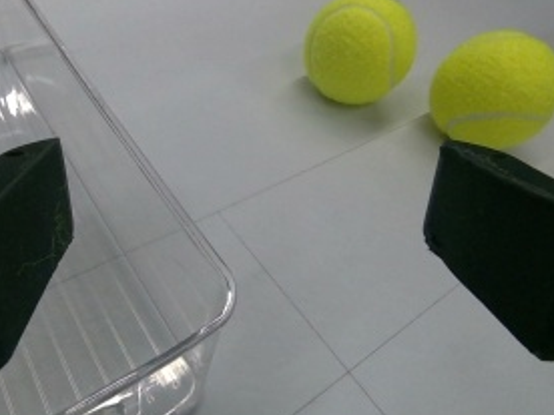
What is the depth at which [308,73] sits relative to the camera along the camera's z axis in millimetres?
277

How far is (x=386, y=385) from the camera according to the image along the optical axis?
175mm

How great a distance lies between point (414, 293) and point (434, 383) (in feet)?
0.130

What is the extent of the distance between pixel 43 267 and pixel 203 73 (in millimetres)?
226

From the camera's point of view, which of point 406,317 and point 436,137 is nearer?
point 406,317

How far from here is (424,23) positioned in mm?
391

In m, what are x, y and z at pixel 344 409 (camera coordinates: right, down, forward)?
(0.024, 0.075, 0.166)

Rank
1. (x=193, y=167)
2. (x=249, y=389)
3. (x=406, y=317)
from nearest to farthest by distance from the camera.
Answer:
(x=249, y=389)
(x=406, y=317)
(x=193, y=167)

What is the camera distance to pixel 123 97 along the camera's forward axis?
0.839 ft

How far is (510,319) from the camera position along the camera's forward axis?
0.084 meters

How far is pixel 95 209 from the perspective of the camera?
0.196 metres

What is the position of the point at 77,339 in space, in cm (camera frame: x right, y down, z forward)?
(-7.6, 5.1, 15.9)

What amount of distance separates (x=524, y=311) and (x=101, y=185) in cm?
18.1

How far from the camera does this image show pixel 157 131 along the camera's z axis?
0.242m

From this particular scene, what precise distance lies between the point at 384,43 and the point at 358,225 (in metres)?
0.104

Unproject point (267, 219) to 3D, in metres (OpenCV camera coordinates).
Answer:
(-0.005, 0.006, 0.215)

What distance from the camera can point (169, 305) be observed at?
0.174 meters

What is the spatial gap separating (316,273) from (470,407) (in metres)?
0.077

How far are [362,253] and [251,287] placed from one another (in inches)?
2.28

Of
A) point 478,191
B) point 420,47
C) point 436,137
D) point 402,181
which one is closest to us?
point 478,191

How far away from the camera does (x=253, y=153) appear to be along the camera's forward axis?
0.245 m

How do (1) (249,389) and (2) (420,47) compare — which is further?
(2) (420,47)

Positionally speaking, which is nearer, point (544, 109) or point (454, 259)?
point (454, 259)
